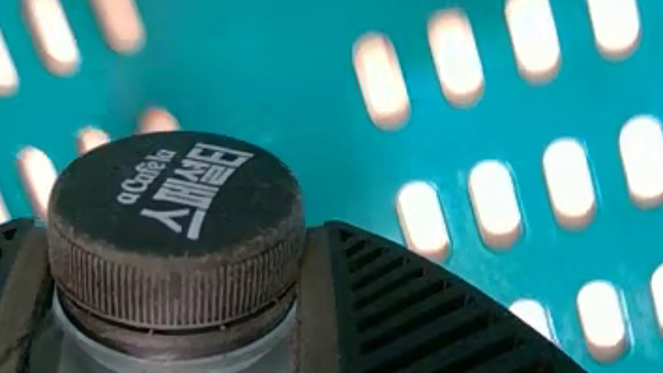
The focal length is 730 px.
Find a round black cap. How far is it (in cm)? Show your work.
Position in the image: (175, 227)
Endpoints: (49, 245), (302, 245)
Span in pixels = 302 - 49 = 253 px
Physical span ≈ 3.7 cm
Distance = focal length * physical span / span in pixels = 730 * 3.7 / 253 = 10.7 cm
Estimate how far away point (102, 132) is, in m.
0.187
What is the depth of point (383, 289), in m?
0.104
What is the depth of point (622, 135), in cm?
17.1
